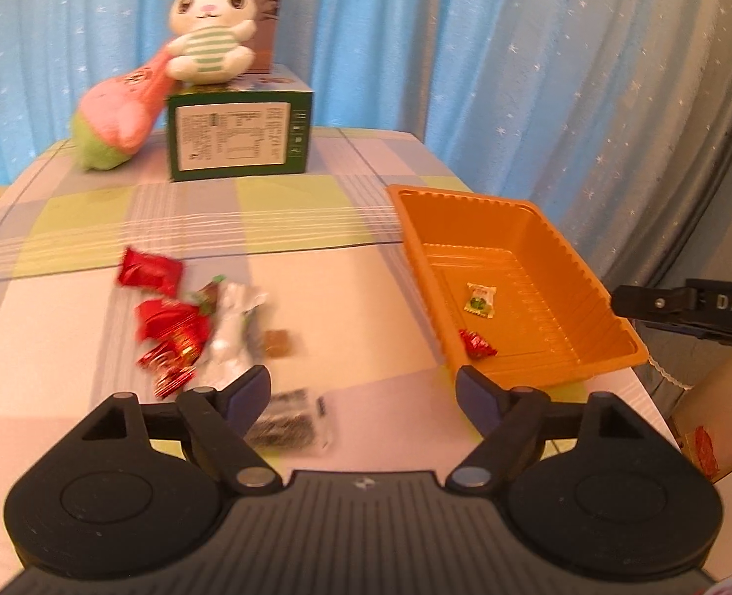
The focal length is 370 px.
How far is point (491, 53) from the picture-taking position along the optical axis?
0.680 metres

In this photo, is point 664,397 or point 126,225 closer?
point 126,225

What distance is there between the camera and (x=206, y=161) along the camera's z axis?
0.448 metres

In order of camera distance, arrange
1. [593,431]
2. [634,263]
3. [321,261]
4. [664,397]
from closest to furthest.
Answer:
[593,431]
[321,261]
[664,397]
[634,263]

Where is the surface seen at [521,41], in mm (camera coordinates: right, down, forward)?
(354, -571, 629)

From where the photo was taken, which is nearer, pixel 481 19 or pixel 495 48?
pixel 481 19

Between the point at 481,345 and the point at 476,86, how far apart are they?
0.716 meters

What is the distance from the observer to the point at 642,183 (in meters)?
0.802

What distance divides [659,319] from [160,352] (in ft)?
1.107

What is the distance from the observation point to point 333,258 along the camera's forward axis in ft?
1.293

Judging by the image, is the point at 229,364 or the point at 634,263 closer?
the point at 229,364

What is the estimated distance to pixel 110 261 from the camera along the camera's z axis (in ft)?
1.059

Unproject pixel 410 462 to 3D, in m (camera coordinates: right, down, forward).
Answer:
(0.032, 0.120, 0.247)

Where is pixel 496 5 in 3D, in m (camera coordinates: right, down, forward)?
(0.295, -0.648, 0.592)

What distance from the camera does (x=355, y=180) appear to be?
0.530 m

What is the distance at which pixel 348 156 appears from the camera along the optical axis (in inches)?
23.46

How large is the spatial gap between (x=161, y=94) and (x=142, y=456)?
1.958 feet

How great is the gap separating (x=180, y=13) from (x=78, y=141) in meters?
0.249

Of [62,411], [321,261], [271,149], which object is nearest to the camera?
[62,411]

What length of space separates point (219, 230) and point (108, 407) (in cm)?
34.4

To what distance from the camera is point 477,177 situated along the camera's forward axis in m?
0.886

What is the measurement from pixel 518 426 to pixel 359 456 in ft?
0.622

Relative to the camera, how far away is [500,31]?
63.5cm
